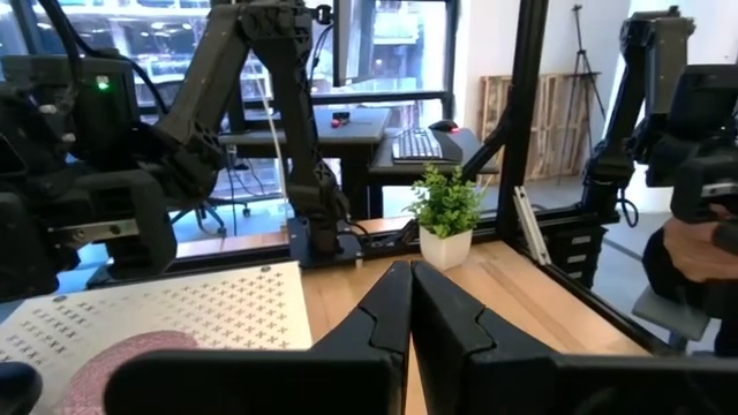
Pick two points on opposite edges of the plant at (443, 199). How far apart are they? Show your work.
Real size ≈ 11.9 cm
Edges: (419, 181), (475, 223)
Size in the image = √((475 − 419)² + (223 − 181)²) = 70 px
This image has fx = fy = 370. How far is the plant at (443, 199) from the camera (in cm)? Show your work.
Distance from the camera = focal length × real size / size in the image = 370 × 11.9 / 70 = 62.9 cm
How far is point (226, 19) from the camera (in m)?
0.419
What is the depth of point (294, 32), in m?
0.466
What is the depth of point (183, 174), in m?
0.331
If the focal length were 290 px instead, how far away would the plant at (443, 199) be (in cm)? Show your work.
Distance from the camera = focal length × real size / size in the image = 290 × 11.9 / 70 = 49.3 cm
